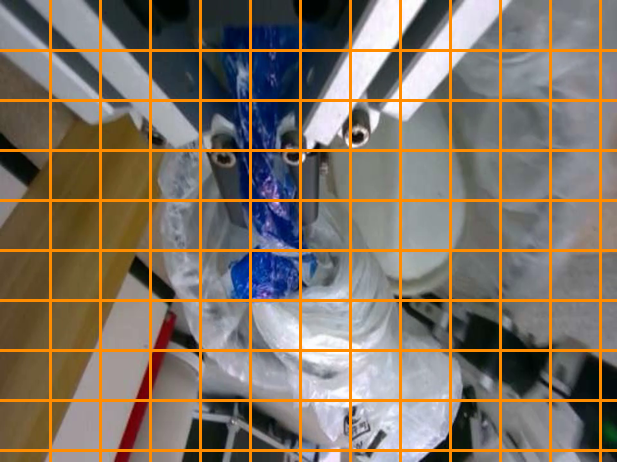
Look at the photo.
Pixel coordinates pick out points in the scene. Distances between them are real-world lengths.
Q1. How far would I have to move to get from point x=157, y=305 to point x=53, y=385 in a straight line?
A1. 89.1 cm

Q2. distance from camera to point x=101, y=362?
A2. 93.1 cm

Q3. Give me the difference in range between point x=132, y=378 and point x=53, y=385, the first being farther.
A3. 71.7 cm

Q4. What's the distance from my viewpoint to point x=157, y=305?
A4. 113.1 cm

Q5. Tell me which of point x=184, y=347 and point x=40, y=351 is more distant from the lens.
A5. point x=184, y=347

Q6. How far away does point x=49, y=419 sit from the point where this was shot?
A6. 29.0 cm

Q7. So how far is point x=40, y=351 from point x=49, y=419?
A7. 5.2 cm

